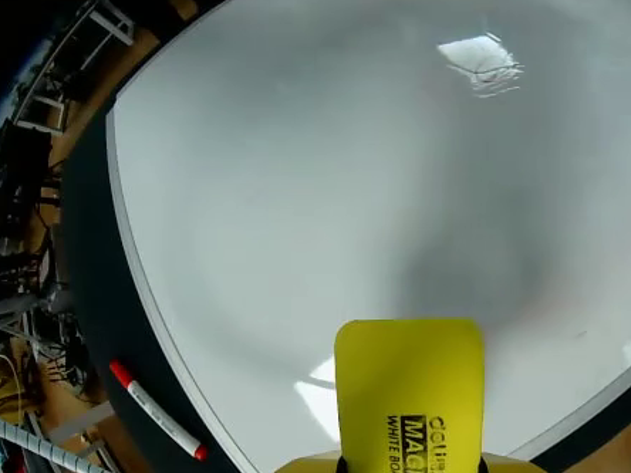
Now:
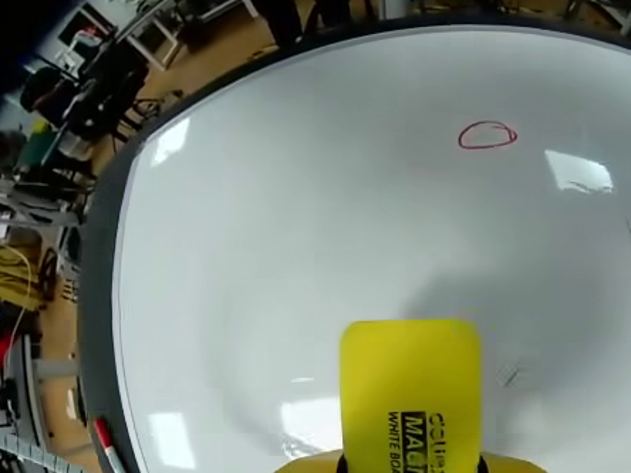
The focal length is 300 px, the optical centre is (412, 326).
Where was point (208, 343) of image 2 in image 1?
[241, 143]
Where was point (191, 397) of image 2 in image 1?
[227, 201]
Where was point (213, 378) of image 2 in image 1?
[252, 165]
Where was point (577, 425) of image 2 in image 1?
[560, 100]
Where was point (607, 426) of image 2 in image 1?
[583, 102]
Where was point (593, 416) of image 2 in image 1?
[568, 95]
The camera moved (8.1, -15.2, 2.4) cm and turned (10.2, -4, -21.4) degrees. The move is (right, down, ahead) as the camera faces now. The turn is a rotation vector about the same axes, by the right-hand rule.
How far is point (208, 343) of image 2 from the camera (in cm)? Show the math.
In image 1: (241, 143)
Lens distortion: too large to triangulate
Depth: about 17.6 cm
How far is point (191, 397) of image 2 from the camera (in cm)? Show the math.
In image 1: (227, 201)
Lens distortion: too large to triangulate
Depth: about 17.6 cm
